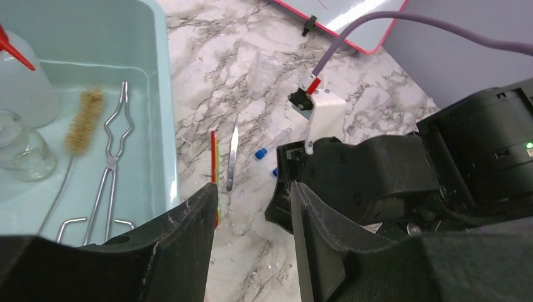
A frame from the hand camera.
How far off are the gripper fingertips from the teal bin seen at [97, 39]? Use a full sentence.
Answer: The teal bin seen at [97, 39] lies roughly 298 millimetres from the fingertips.
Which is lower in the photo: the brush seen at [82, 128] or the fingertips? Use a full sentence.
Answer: The fingertips are lower in the photo.
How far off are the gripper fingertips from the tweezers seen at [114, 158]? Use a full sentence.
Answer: The tweezers seen at [114, 158] lies roughly 273 millimetres from the fingertips.
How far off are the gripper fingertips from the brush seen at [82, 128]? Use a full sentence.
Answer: The brush seen at [82, 128] lies roughly 292 millimetres from the fingertips.
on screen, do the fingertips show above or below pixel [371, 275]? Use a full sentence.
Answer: In the image, the fingertips are above pixel [371, 275].
